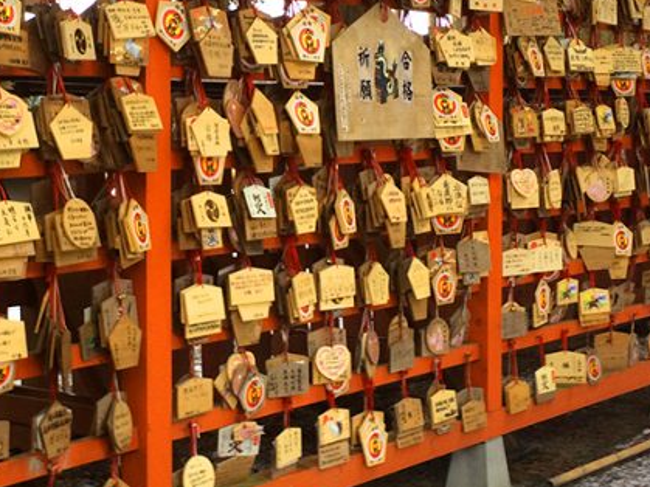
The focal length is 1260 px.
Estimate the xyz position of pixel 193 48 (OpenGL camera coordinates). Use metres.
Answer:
(-0.44, 0.65, -4.15)

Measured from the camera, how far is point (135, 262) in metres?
4.01

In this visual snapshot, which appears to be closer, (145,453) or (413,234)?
(145,453)

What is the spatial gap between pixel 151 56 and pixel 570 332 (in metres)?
3.14

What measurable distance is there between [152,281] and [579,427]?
4.02 m

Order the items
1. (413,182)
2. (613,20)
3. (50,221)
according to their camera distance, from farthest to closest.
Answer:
1. (613,20)
2. (413,182)
3. (50,221)

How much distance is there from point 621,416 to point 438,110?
318 cm

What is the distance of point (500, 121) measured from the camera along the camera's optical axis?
5.53m

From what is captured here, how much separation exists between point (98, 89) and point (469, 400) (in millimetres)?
2479

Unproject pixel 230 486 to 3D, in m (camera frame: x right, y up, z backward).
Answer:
(-0.34, -0.86, -4.53)

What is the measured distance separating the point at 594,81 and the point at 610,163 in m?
0.45

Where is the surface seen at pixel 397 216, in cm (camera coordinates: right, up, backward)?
(28, 11, -501)

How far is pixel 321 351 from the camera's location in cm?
477

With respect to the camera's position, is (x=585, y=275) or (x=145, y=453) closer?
(x=145, y=453)

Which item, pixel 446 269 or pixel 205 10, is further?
pixel 446 269

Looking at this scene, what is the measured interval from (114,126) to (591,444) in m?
4.06

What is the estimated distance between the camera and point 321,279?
473 centimetres

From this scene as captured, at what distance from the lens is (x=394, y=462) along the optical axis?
526cm

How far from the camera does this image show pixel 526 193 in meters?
5.79

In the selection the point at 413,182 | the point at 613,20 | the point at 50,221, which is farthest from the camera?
the point at 613,20

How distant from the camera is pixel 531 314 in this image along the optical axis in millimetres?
6107

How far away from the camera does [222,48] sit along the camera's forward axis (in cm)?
420

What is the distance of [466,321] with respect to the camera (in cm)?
560
